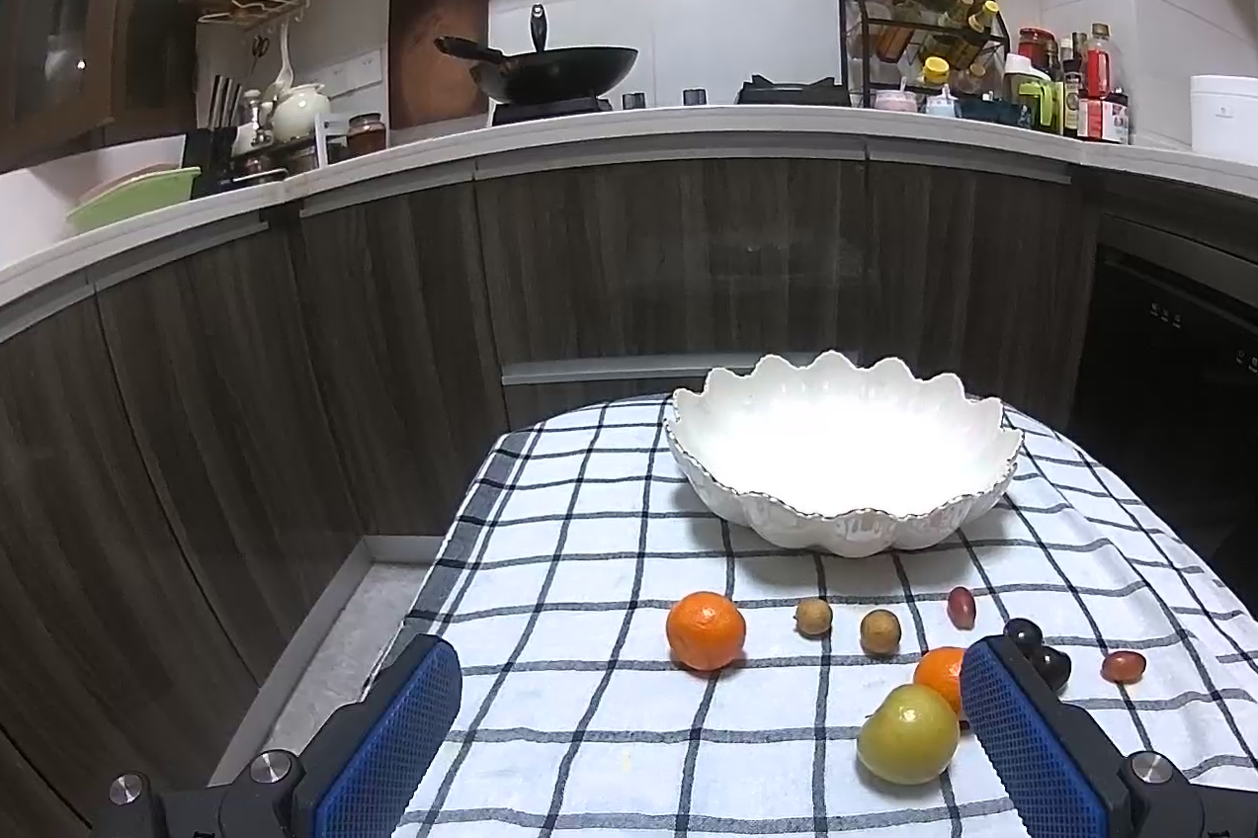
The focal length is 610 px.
narrower than 2 cm, the orange? (yes/no) -> no
Which one is deeper in the image, the green fruit or the orange? Answer in a sentence. -> In terms of distance to the camera, between the orange and the green fruit the larger belongs to the orange.
Which is at less depth: the scalloped white bowl or the checked cloth? Answer in a sentence. -> Comparing the scalloped white bowl and the checked cloth, the smaller distance from the camera belongs to the checked cloth.
Please determine how far apart the orange at pixel (705, 631) and the green fruit at pixel (906, 732) are. I need it in cm. Answer in a sentence. -> The green fruit lies at a distance from the orange of about 12.0 cm.
